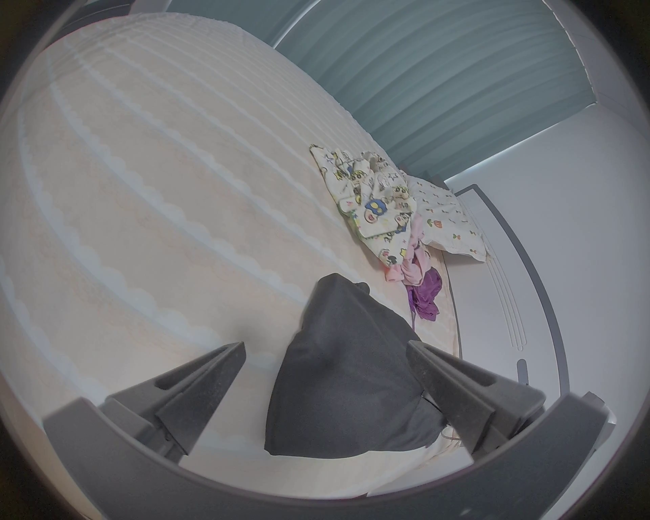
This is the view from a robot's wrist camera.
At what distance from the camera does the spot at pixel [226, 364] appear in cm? 6.9 cm
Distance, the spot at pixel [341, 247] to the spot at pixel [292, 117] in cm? 34.4 cm
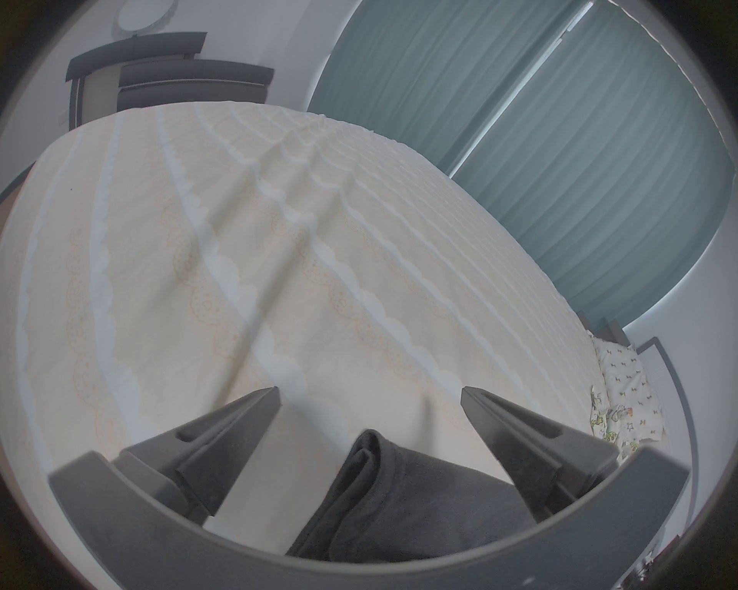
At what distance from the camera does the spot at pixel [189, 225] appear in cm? 10.4 cm
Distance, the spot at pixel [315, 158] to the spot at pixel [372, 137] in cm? 53.1 cm
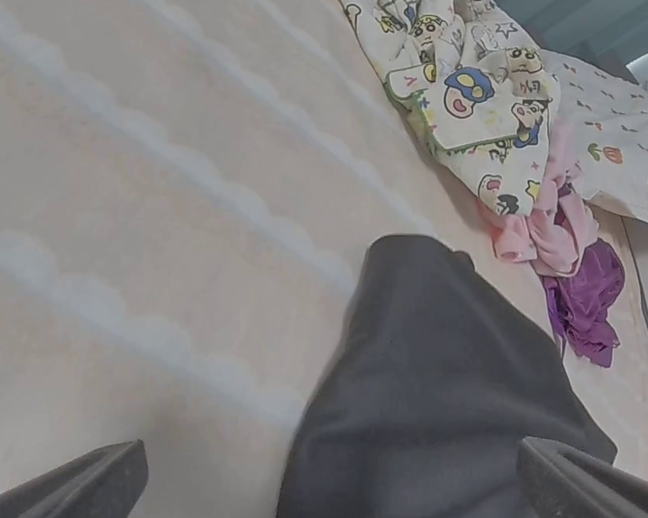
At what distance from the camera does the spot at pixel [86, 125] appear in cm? 14.7 cm
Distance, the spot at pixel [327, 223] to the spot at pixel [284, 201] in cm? 2.8 cm
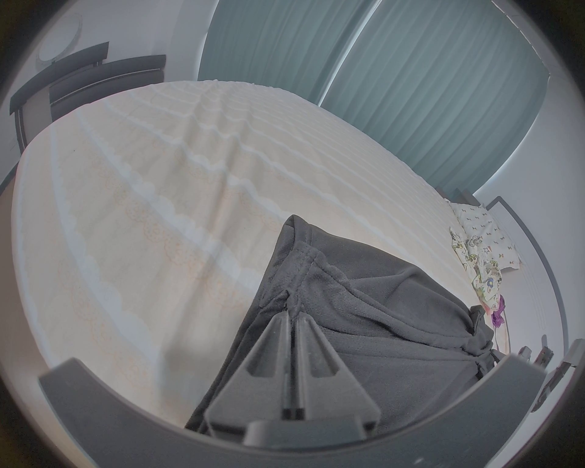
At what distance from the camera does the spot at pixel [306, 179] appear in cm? 21.7 cm
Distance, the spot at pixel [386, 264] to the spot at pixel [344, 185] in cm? 15.2 cm
